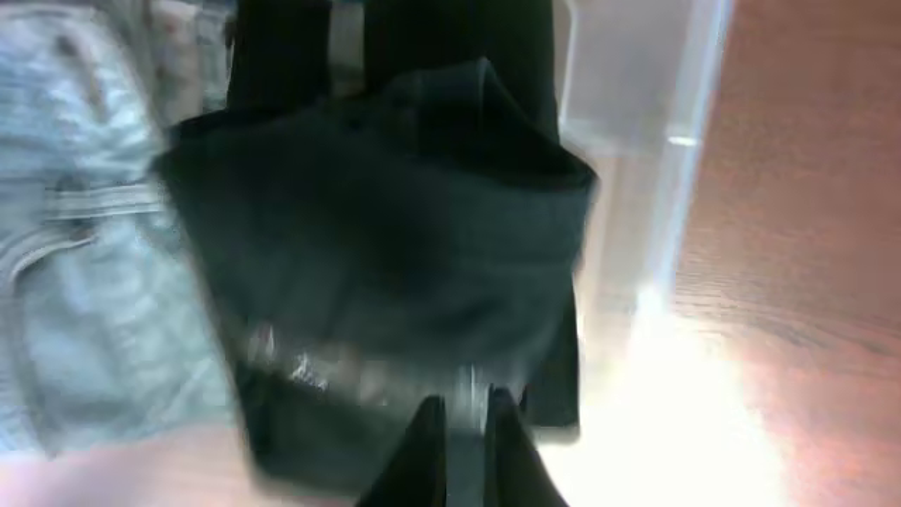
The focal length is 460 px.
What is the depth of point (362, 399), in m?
0.159
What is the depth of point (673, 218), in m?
0.276
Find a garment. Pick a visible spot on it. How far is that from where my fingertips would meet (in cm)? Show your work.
Where the fingertips would meet: at (445, 419), depth: about 9.5 cm
Garment: at (114, 378), depth: about 20.4 cm
Ahead = object depth - fingertip depth = 20.4 - 9.5 = 10.9 cm
Right of the fingertips: about -14.9 cm
Down from the fingertips: about 2.2 cm
Straight-line distance = sqrt(ahead^2 + right^2 + down^2) = sqrt(10.9^2 + (-14.9)^2 + 2.2^2) = 18.6 cm
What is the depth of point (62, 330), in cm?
19.6
